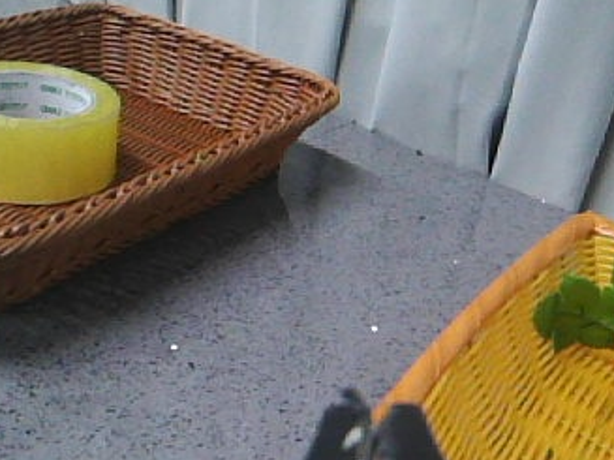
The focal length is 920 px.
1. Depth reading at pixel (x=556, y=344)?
The camera is 49.6 cm from pixel (x=556, y=344).
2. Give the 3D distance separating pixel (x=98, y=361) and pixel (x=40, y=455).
Best guess: 6.7 cm.
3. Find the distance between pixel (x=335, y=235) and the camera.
Close to 61.2 cm.
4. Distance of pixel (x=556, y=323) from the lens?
Depth: 49.2 cm.
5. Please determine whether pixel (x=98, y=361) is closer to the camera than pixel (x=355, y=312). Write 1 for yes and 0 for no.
1
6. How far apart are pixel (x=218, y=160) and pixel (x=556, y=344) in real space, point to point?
About 22.1 cm.
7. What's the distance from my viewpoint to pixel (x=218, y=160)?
Estimated at 54.5 cm.
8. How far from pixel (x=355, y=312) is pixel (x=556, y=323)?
Approximately 11.6 cm.
